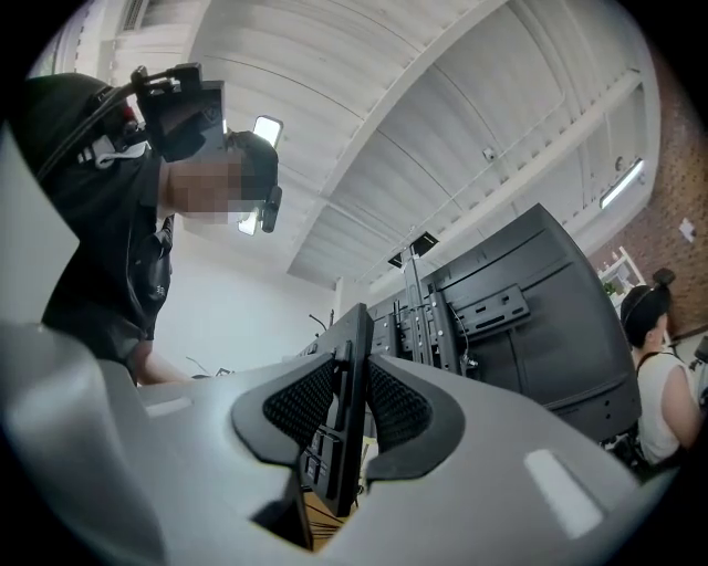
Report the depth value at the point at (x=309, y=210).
about 184.2 cm
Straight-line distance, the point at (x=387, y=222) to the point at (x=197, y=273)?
about 254.2 cm
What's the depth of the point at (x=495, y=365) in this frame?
about 35.2 cm
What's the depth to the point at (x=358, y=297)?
about 288.0 cm
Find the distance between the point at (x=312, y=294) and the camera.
about 262.8 cm
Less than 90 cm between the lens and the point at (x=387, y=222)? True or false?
false
